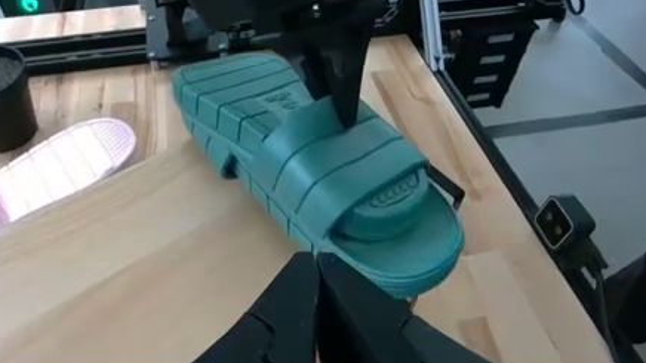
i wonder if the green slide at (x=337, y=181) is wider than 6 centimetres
yep
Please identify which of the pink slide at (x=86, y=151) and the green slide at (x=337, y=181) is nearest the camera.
the green slide
